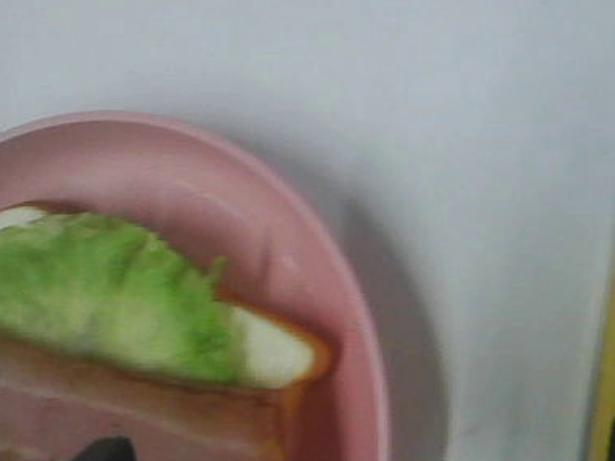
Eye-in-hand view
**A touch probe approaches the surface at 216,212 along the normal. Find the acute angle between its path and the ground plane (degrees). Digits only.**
75

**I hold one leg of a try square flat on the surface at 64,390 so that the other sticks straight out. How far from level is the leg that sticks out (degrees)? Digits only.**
87

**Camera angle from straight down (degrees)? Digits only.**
20

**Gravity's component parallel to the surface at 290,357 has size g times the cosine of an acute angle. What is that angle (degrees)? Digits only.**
80

